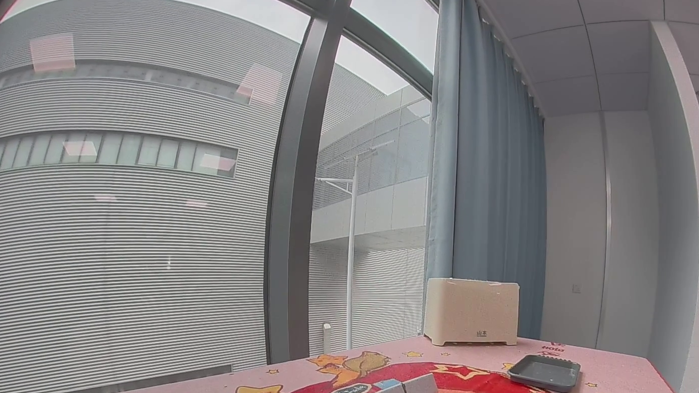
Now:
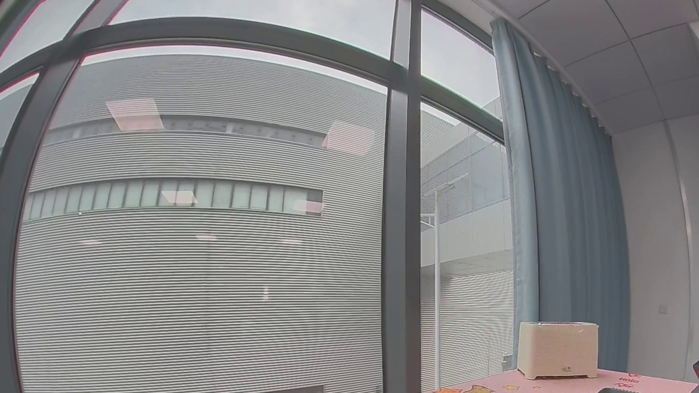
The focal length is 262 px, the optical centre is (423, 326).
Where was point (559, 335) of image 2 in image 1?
[474, 294]
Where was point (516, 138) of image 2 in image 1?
[445, 92]
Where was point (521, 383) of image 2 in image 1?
[426, 349]
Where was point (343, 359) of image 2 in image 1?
[216, 325]
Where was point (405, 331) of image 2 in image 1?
[288, 288]
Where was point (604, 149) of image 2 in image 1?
[534, 130]
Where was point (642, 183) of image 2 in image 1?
[568, 168]
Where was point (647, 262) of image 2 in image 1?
[565, 243]
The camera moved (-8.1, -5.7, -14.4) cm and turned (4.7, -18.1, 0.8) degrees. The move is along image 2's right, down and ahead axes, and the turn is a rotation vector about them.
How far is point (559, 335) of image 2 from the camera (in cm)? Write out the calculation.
Match in image 1: (474, 294)
Lens distortion: too large to triangulate
Depth by eye ≈ 70.3 cm
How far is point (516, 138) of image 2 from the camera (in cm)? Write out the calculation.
Match in image 1: (445, 92)
Lens distortion: too large to triangulate
Depth by eye ≈ 110.2 cm
